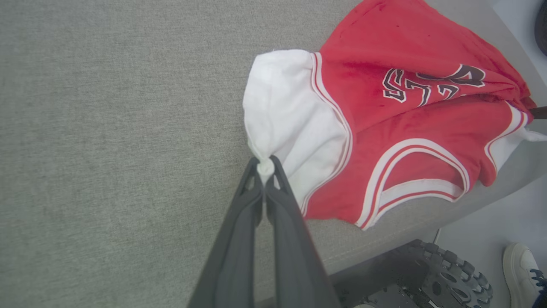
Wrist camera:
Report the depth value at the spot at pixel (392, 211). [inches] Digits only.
8.5
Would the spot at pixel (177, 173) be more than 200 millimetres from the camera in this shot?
no
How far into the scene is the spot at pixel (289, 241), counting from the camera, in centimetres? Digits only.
6.4
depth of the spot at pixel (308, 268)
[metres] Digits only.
0.056
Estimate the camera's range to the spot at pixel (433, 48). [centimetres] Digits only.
27.8
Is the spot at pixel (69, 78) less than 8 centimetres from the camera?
no
